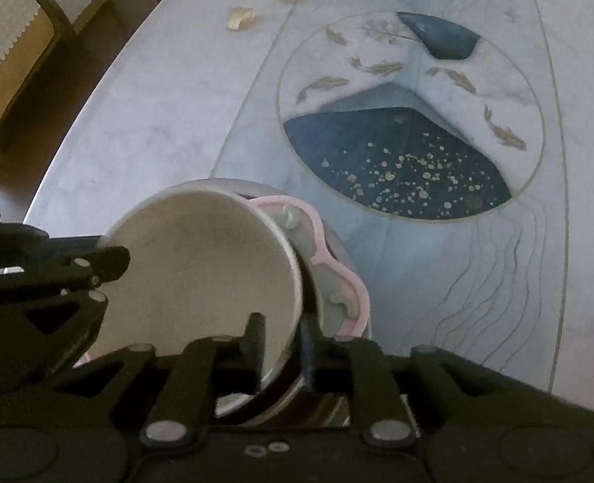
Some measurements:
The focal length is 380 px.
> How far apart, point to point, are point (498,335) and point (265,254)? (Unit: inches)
Best guess: 7.0 in.
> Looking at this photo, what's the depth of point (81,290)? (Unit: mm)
132 mm, roughly.
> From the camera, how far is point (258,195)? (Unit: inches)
8.8 in from the camera.
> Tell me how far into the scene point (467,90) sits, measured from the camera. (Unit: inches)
Somewhere near 12.1 in.
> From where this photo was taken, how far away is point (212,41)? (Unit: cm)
Depth: 36.6 cm.
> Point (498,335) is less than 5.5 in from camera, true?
no
